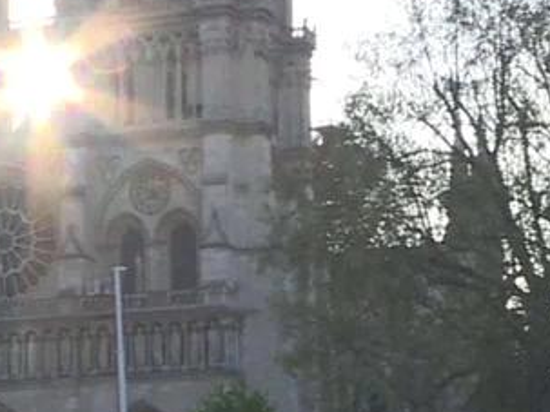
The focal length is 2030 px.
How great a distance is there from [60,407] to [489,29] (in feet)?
85.1

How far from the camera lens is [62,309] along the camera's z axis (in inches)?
2623

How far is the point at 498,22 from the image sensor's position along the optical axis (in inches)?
1778

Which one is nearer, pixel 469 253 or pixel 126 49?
pixel 469 253

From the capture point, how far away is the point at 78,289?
219 ft

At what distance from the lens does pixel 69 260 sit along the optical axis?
6701cm

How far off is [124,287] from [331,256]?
24604mm

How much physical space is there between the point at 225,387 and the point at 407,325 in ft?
63.4

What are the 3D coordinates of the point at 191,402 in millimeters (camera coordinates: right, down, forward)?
(-2645, 6205, 64150)

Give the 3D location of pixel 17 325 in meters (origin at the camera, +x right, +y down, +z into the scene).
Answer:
(-8.53, 3.97, 66.90)

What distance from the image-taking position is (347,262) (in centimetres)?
4386

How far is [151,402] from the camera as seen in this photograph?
212ft

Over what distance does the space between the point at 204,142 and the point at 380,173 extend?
73.1 feet

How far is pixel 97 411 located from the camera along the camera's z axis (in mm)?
65428

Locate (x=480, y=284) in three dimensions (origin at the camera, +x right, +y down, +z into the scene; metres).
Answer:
(4.36, 1.66, 43.29)

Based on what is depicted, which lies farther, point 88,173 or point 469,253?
point 88,173

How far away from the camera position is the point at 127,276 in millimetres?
68507

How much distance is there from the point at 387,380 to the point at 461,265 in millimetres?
2937

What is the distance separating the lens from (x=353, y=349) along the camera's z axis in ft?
145

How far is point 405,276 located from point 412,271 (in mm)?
198

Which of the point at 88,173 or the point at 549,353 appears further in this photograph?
the point at 88,173
